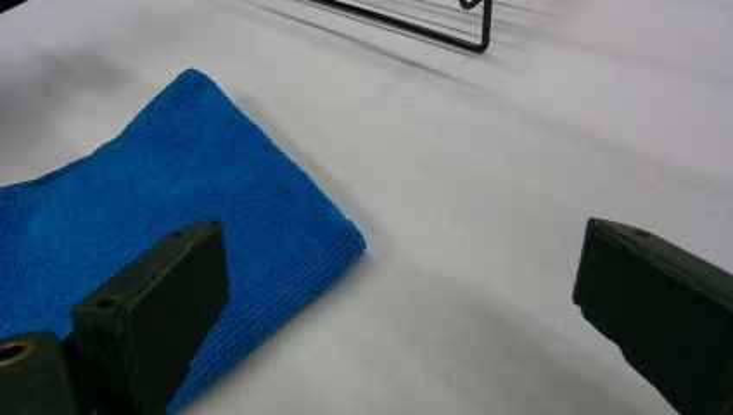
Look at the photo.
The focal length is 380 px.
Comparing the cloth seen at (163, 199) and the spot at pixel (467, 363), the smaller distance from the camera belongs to the spot at pixel (467, 363).
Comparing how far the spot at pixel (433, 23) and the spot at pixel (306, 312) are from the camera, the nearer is the spot at pixel (306, 312).
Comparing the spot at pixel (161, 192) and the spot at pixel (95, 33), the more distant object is the spot at pixel (95, 33).
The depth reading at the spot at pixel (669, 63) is 18.2 cm.
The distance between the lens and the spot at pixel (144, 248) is 16.5 cm.
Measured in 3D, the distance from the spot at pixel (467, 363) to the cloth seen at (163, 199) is 15.2 cm.
